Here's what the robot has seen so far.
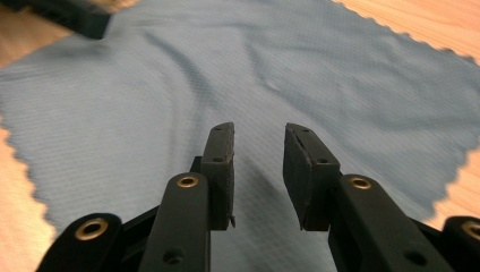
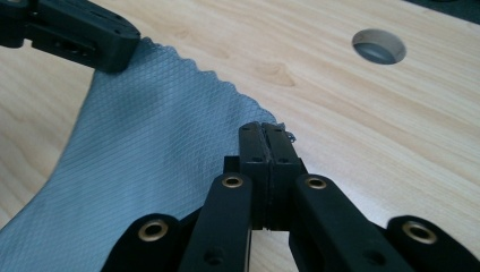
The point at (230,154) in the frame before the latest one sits 8.1 cm from the camera.
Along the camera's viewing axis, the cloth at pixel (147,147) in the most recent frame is 13.0 cm out.
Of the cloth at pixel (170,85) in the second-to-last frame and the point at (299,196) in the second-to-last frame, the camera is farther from the cloth at pixel (170,85) in the second-to-last frame.
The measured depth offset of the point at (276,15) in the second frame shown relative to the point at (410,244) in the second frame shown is 20.5 cm.
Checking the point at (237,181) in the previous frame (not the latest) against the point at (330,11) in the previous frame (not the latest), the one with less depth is the point at (237,181) in the previous frame (not the latest).
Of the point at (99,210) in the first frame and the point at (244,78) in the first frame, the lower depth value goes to the point at (99,210) in the first frame.
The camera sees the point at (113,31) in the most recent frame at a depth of 10.8 cm.
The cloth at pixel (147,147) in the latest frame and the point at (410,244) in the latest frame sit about 11.7 cm from each other.
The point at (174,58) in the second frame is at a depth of 12.4 cm.
